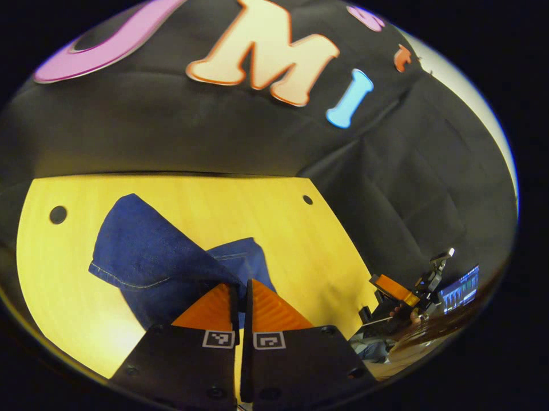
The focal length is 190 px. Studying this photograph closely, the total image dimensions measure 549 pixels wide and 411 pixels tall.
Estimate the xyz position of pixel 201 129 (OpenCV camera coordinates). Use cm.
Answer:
(-15.4, -19.2, 34.8)

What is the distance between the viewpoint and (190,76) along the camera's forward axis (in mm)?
209

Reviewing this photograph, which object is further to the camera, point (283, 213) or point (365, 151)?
point (365, 151)

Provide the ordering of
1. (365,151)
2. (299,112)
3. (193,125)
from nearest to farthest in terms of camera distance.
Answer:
(193,125), (299,112), (365,151)

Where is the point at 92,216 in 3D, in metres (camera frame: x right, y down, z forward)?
(-0.391, 0.027, 0.248)

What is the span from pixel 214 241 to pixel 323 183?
76.6 cm

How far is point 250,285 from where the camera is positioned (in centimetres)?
12.5

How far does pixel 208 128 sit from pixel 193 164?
0.481 feet

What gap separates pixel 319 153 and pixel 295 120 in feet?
0.916

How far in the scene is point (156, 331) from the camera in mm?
50

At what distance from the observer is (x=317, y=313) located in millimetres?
411

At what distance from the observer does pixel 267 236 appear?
0.510 m

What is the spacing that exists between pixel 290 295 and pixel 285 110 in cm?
52.2

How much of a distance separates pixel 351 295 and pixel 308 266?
0.744ft

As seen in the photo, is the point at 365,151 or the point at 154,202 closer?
the point at 154,202

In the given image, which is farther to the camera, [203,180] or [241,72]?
[203,180]

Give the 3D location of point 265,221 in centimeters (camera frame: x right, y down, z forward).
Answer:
(-2.6, 5.3, 54.6)

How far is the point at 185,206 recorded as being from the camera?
16.51 inches

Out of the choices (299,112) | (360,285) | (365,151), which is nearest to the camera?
(299,112)

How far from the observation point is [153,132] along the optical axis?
29.0 cm

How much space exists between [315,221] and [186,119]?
58.6 centimetres

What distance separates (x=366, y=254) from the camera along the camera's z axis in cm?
94.2

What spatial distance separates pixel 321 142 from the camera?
61.8 centimetres
